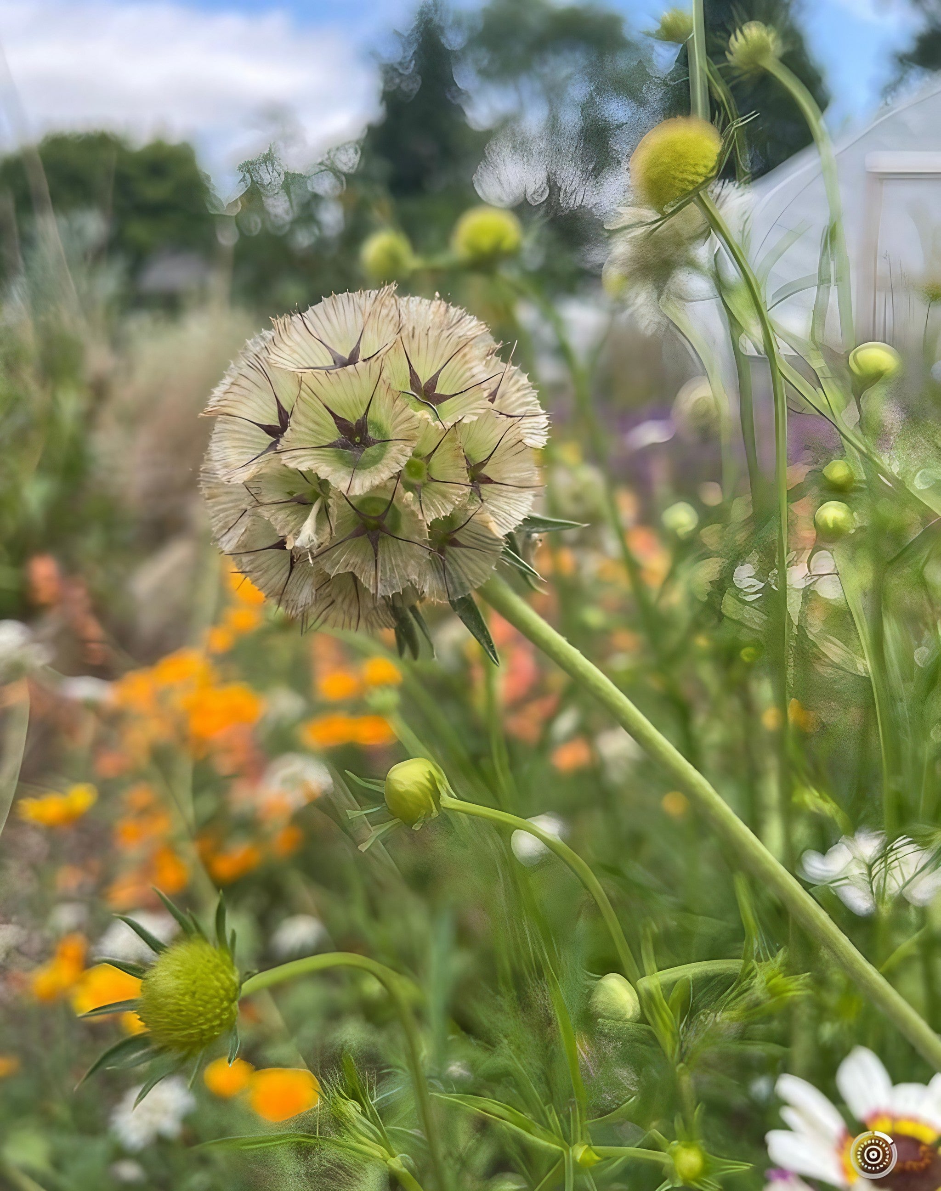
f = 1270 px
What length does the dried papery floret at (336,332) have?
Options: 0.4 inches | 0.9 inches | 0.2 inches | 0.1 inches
0.9 inches
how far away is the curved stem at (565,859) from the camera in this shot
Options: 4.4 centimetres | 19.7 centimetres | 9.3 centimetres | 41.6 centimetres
19.7 centimetres
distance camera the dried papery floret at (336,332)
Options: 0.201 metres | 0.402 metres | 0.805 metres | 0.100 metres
0.201 metres
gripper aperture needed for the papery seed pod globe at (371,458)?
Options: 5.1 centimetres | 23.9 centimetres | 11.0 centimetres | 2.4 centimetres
5.1 centimetres
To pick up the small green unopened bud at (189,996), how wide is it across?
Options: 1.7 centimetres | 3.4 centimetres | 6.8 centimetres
1.7 centimetres
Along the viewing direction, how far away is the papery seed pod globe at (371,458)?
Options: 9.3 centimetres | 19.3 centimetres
19.3 centimetres
